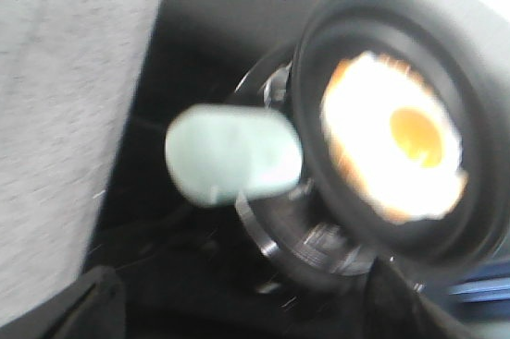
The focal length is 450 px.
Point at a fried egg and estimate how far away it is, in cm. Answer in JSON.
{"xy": [392, 138], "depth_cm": 26.5}
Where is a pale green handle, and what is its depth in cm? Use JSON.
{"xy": [226, 151], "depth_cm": 15.8}
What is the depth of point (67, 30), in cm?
26.8
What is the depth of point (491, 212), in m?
0.28
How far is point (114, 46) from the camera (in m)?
0.28
